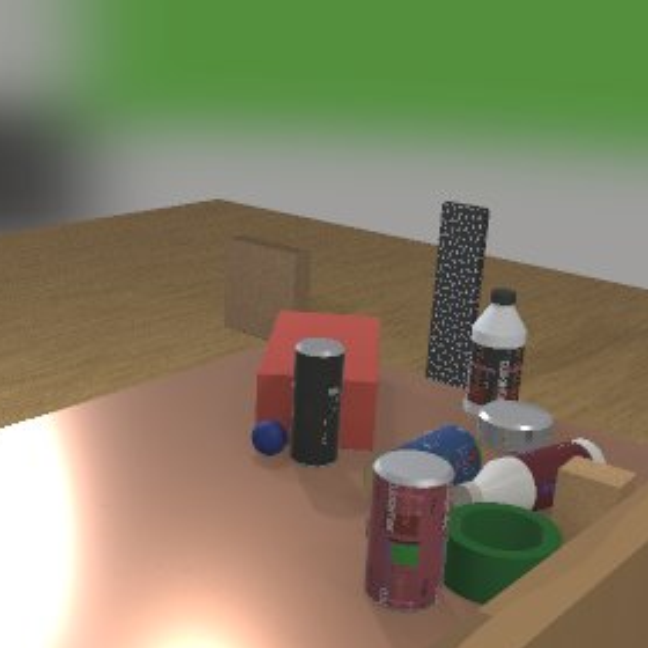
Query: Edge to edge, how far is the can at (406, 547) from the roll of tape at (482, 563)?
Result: 0.009 meters
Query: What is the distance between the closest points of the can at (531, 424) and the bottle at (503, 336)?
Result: 0.021 meters
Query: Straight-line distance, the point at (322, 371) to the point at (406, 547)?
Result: 0.285 meters
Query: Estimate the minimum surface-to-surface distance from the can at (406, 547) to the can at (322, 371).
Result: 0.216 meters
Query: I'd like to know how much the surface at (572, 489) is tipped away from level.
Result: 90 degrees
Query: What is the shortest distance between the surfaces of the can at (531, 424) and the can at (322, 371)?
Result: 0.179 meters
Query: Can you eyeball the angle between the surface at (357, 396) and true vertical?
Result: 0 degrees
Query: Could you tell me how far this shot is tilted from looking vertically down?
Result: 73 degrees
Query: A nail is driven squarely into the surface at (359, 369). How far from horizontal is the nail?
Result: 89 degrees
